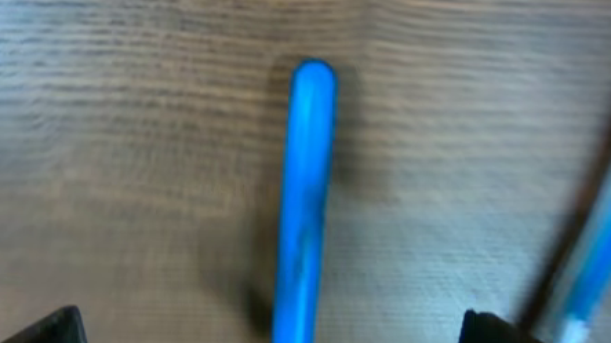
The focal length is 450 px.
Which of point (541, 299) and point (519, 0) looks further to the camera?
point (541, 299)

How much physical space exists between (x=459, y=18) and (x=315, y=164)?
0.049 metres

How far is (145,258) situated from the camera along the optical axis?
0.123 metres

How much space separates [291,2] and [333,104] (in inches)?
1.02

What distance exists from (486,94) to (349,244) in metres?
0.053

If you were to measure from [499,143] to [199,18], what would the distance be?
0.082 metres

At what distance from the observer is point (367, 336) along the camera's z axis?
0.137m

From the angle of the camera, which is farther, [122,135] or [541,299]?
[541,299]

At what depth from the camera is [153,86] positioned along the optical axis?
108 mm

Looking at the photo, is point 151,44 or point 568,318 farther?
point 568,318

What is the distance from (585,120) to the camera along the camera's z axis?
0.389 ft

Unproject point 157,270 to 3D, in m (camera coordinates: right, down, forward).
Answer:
(-0.042, 0.028, 0.125)

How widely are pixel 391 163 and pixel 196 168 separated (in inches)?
2.00

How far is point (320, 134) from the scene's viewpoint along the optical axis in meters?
0.102

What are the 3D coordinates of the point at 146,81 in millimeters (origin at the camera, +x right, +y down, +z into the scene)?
(-39, -22, 107)

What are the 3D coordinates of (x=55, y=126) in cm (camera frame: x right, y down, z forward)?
(-6.3, -1.1, 10.9)

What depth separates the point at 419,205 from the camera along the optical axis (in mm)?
124

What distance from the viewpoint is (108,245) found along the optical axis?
12.1 cm

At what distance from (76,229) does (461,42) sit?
11.1 cm

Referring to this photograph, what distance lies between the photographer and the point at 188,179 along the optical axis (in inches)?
4.58

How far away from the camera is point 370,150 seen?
11.7 cm
